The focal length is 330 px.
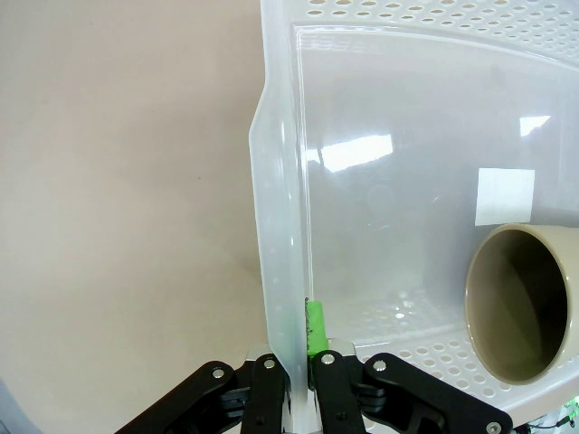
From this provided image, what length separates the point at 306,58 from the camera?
151 millimetres

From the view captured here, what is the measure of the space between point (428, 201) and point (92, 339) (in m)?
0.284

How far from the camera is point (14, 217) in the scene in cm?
21.5

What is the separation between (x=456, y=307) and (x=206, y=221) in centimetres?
17.1

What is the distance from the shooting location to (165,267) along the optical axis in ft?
0.704

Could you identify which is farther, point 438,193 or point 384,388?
point 438,193

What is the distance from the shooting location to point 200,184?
0.646 ft

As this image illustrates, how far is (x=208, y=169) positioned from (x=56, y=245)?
0.492 feet

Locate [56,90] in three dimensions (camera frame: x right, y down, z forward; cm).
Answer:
(-16.8, -9.5, 18.1)

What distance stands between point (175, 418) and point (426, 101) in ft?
0.587

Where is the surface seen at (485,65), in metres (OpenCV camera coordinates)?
(0.115, -0.091, 0.152)

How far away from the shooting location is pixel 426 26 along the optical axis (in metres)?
0.140

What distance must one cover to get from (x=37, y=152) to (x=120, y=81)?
0.095m

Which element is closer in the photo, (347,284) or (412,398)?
(412,398)

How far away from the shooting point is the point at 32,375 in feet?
0.885

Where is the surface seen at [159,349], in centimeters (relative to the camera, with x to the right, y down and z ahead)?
(-10.3, 10.2, 23.4)

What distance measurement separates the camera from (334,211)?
171 mm

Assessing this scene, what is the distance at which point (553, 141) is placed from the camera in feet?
0.534

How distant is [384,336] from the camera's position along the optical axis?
7.60 inches

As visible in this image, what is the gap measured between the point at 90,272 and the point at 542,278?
32.9 cm

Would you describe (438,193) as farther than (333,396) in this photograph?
Yes
